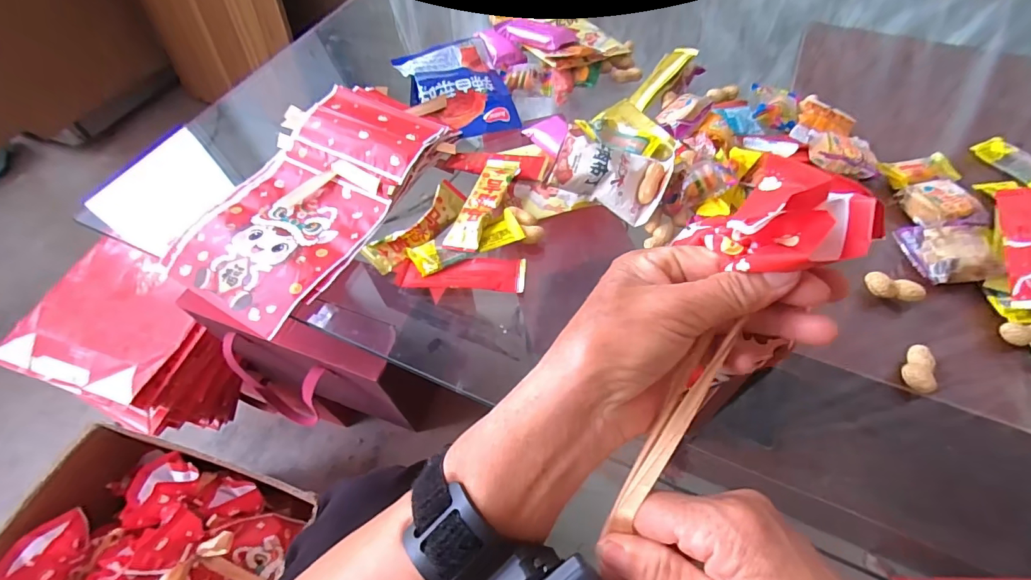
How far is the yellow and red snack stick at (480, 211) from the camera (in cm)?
41.7
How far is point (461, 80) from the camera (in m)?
0.507
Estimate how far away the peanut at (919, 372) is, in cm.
31.5
